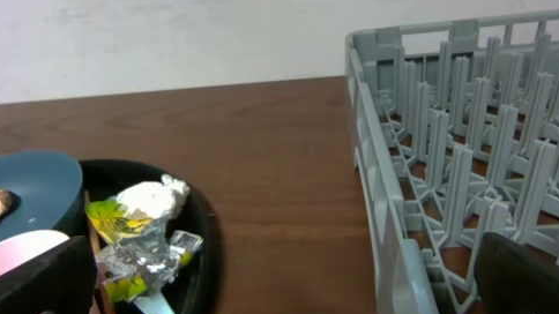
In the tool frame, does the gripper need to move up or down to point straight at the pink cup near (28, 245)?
Down.

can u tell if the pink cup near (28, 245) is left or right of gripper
Left.

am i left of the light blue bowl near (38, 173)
Nope.

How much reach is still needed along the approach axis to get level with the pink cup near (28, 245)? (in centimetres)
10.4 centimetres.

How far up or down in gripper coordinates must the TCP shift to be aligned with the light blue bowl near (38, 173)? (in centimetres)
Down 14.0 centimetres.

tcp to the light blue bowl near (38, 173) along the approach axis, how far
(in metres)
0.273 metres.

